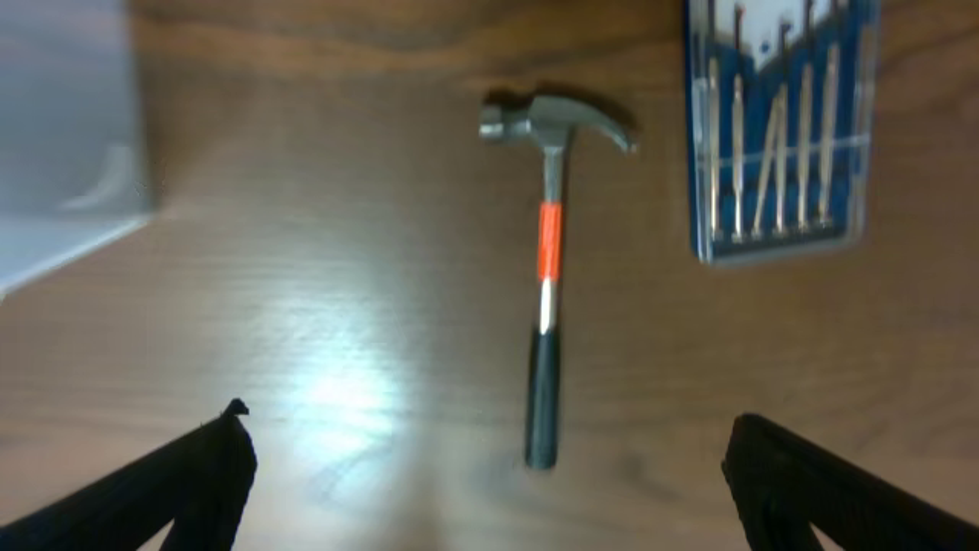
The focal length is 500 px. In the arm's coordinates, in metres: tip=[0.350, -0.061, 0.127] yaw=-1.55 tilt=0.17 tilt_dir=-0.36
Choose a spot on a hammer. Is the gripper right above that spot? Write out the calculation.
Hammer: at (545, 123)
Going straight down, the gripper lands at: (466, 266)
Gap right in the image ≈ 0.031 m
Gap up in the image ≈ 0.064 m
Image right, in the arm's axes = (cos(yaw), sin(yaw)) = (cos(-1.55), sin(-1.55)) = (0.021, -1.000)
Image up, in the arm's axes = (-sin(yaw), cos(yaw)) = (1.000, 0.021)
Move = gap right × image right + gap up × image up = 0.031 × (0.021, -1.000) + 0.064 × (1.000, 0.021) = (0.065, -0.030) m
Target = tip + move = (0.350, -0.061) + (0.065, -0.030) = (0.415, -0.091) m
Length of the move = √(0.065² + (-0.030)²) = 0.072 m
Lined up (within 0.02 m)? 0.072 ≥ 0.02, so no
